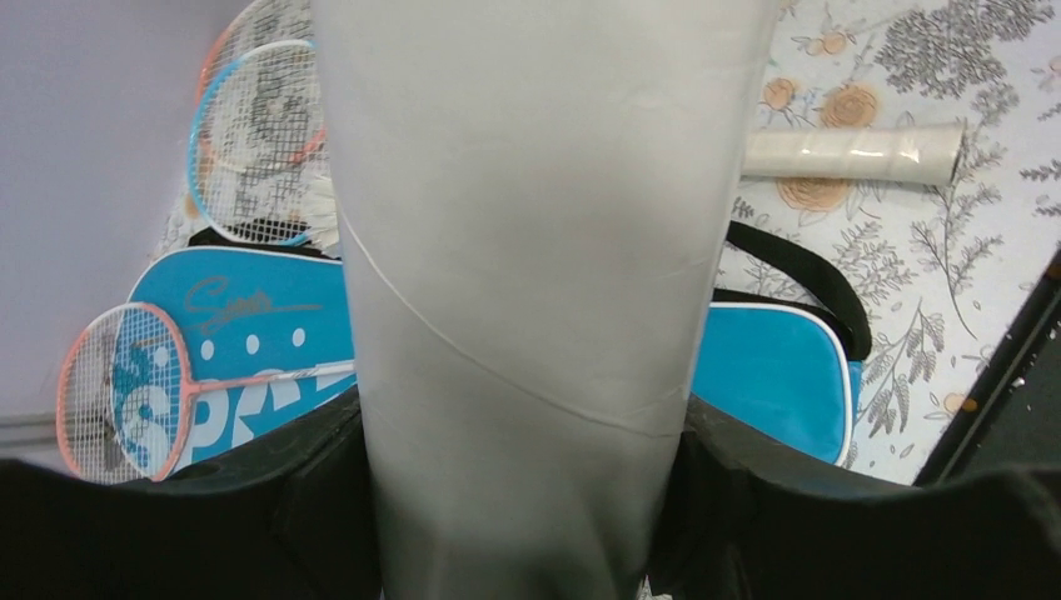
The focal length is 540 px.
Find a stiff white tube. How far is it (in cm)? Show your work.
Pixel: (907, 155)
Edges: (853, 131), (855, 179)
Apparent size = √((855 - 853)² + (179 - 131)²) = 48 px
Actual size ≈ 2.5 cm
Depth = focal length · actual size / apparent size = 540 · 2.5 / 48 = 28.1 cm
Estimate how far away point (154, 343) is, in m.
0.549
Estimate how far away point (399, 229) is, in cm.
6.2
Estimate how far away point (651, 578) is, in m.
0.112
